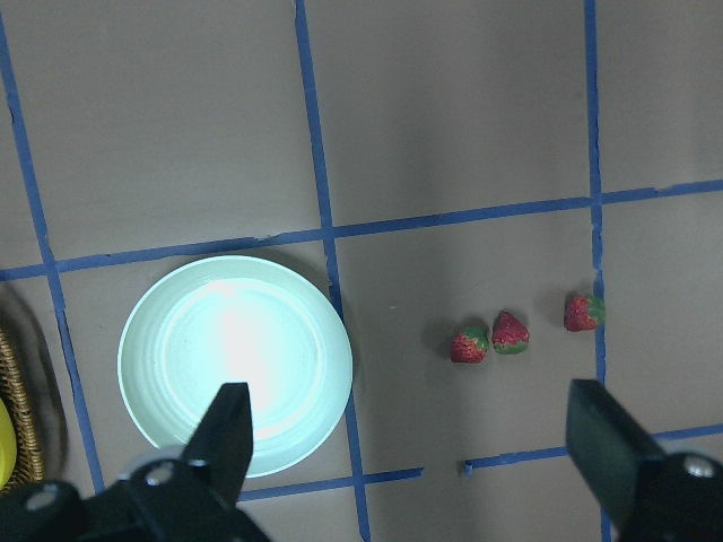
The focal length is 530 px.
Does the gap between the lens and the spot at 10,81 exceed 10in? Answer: Yes
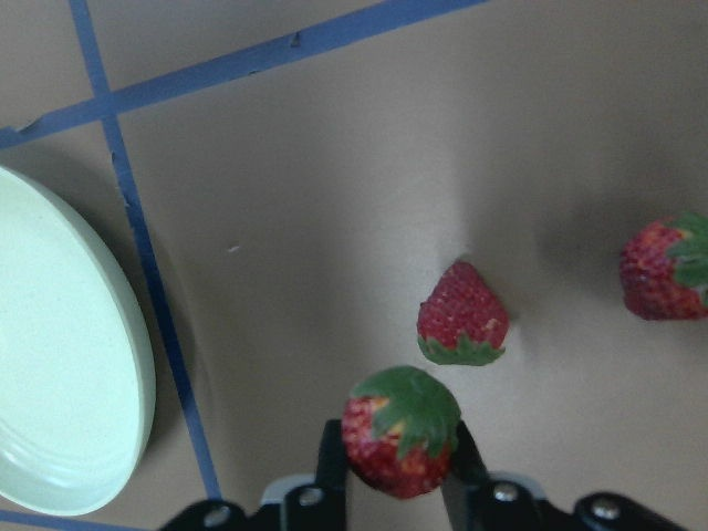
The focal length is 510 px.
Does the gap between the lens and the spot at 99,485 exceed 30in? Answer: No
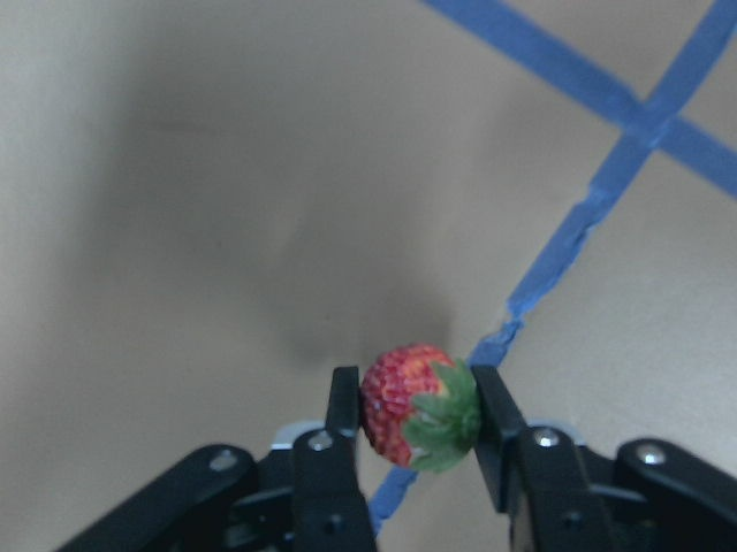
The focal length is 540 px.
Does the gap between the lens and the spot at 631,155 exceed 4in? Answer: Yes
